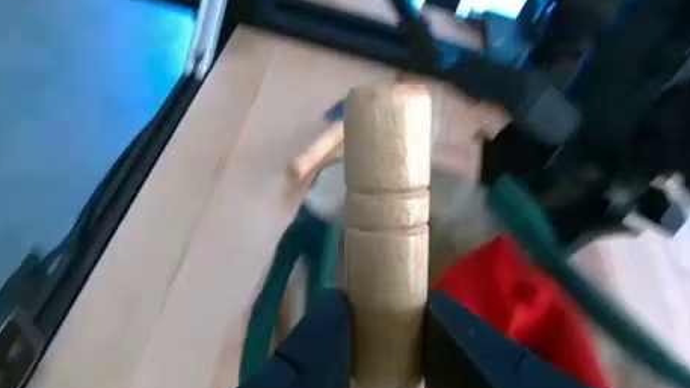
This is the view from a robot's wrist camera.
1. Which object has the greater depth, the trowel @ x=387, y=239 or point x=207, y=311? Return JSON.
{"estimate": "point x=207, y=311"}
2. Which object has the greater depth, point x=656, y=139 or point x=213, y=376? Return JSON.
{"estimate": "point x=213, y=376"}
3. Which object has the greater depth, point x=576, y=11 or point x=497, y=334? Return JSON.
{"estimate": "point x=576, y=11"}
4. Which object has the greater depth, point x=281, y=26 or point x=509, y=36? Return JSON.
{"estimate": "point x=509, y=36"}
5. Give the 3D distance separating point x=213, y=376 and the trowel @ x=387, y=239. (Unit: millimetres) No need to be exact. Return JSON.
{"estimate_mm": 235}
